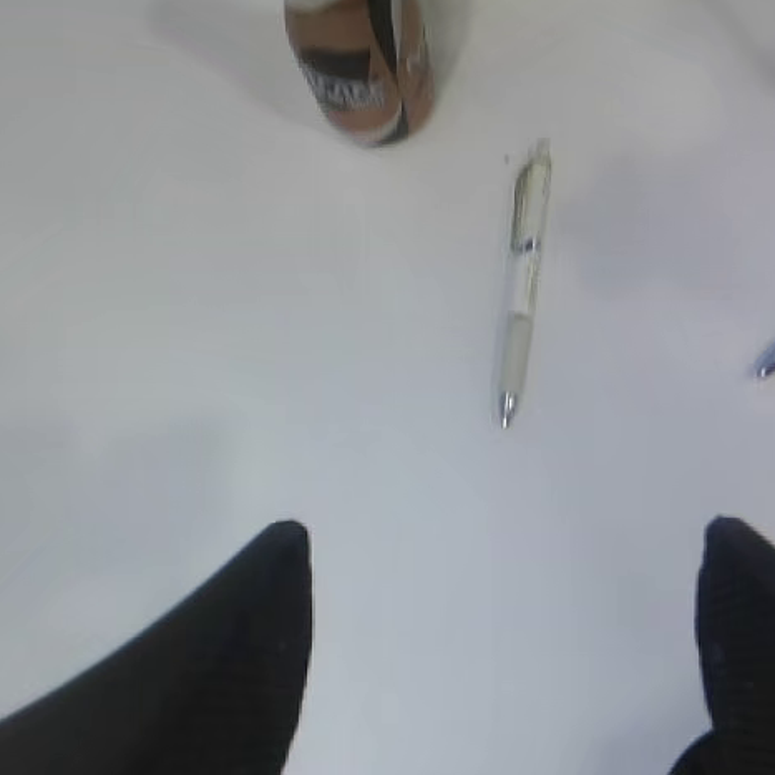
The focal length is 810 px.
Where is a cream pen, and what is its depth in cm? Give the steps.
Location: (525, 282)
Edges: (508, 427), (536, 143)
Apparent span = √((536 − 508)² + (427 − 143)²) = 285 px
Physical span ≈ 14.4 cm
Depth = focal length × physical span / apparent span = 810 × 14.4 / 285 = 40.9 cm
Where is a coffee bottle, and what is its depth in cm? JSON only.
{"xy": [355, 57], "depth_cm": 33.3}
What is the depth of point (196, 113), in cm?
41.7
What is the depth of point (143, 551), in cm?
37.5
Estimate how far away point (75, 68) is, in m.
0.424
